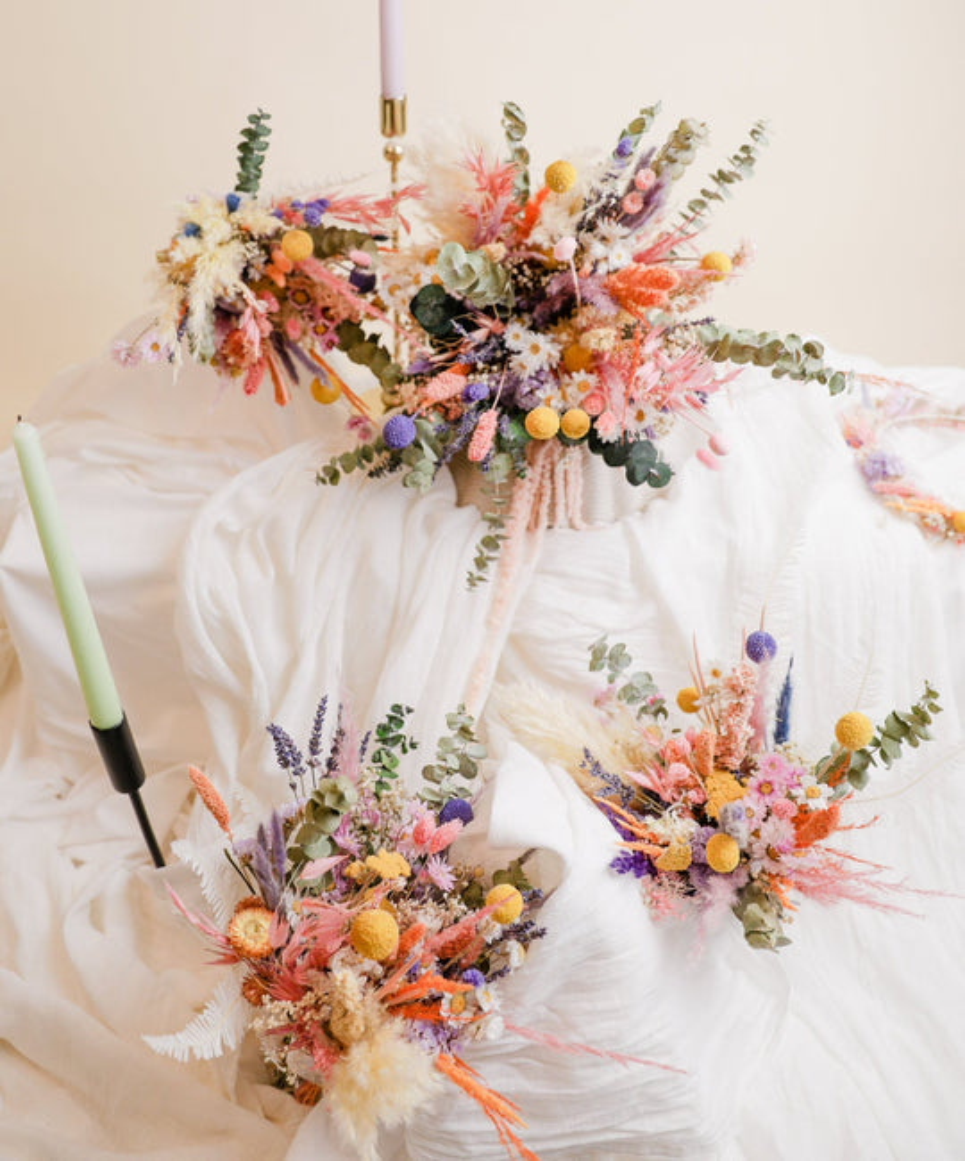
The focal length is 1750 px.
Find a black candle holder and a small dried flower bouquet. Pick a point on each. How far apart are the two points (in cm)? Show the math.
Black candle holder: pixel (127, 776), depth ≈ 121.2 cm
Small dried flower bouquet: pixel (724, 788), depth ≈ 119.8 cm
Difference in the image plane ≈ 41.0 cm
Depth difference = 121.2 - 119.8 = 1.4 cm
Total distance = sqrt(difference in the image plane^2 + depth difference^2) = sqrt(41.0^2 + 1.4^2) = 41.0 cm
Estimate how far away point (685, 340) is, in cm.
140.1
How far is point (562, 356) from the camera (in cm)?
139.4
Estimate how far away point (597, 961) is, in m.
1.18
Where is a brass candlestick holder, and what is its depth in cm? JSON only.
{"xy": [394, 161], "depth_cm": 156.3}
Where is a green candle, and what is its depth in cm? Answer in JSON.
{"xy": [67, 584], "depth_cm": 112.1}
